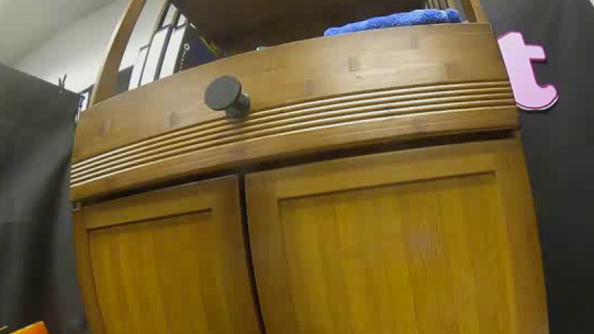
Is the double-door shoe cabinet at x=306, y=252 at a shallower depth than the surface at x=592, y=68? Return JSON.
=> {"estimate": true}
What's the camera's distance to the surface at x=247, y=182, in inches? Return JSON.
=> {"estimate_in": 13.5}
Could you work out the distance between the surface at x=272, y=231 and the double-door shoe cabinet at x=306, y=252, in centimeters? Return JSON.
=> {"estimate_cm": 3.9}
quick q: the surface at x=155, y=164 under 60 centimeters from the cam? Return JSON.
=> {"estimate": true}
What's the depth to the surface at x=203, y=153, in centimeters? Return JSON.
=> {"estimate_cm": 35.8}
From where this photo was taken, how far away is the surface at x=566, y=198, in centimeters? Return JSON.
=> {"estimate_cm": 80.1}
